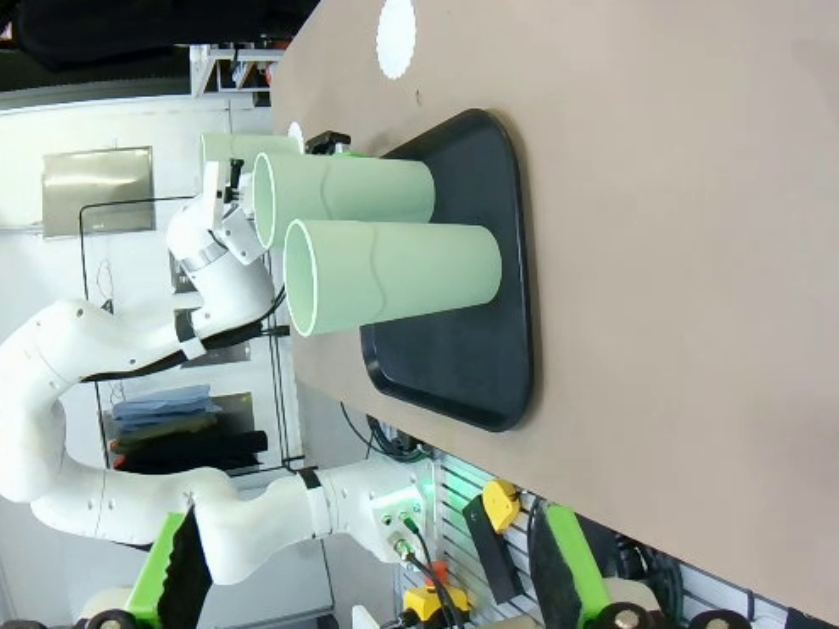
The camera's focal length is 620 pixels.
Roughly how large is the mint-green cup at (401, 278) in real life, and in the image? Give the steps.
True span ≈ 17.2 cm
Opposite edges: (285, 278), (500, 278)
Span in the image = 500 − 285 = 215 px
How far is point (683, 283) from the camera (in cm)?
31.0
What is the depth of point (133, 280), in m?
3.967
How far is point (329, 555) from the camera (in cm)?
480.0
